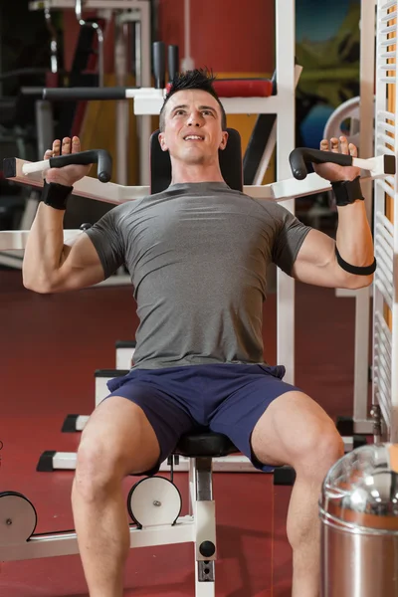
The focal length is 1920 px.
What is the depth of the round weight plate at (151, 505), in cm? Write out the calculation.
Edges: (127, 501), (181, 502)
Actual size: about 12.4 cm
Size in pixels = sqrt((181 - 127)^2 + (502 - 501)^2) = 54 px
Distance from the camera = focal length * actual size / size in pixels = 1920 * 12.4 / 54 = 440.9 cm
